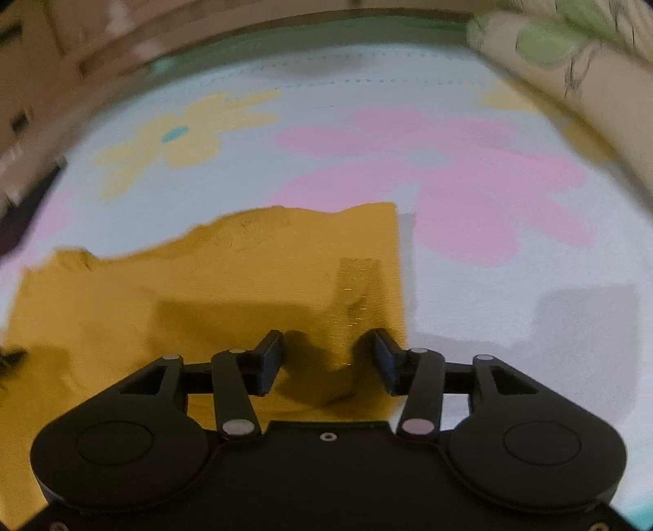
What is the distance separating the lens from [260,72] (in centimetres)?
44.6

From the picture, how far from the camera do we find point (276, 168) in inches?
10.10

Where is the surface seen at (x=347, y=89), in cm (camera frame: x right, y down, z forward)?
(2.2, -23.1, 34.3)

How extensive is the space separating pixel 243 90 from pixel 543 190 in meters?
0.427

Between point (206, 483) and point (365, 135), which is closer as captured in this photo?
point (206, 483)

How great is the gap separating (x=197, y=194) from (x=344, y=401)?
8.80 inches

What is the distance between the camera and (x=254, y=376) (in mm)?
100

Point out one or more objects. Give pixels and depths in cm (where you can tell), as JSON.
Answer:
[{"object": "fabric", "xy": [355, 286], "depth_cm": 15.1}, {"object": "flower-print pillow", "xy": [571, 69]}]

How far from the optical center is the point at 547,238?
6.79 inches

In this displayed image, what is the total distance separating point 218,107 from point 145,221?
0.760 feet

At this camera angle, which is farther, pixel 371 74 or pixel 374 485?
pixel 371 74

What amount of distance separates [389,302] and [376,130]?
0.640ft

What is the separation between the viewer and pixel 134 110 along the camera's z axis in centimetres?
48.5

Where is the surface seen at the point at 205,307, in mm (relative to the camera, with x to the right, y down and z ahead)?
(-68, 21, 156)

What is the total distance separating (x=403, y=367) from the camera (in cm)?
9.7

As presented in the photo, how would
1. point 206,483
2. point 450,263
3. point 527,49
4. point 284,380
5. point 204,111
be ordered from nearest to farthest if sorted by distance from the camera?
1. point 206,483
2. point 284,380
3. point 450,263
4. point 527,49
5. point 204,111

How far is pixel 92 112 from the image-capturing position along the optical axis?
57.4cm

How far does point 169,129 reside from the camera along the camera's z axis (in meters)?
0.371
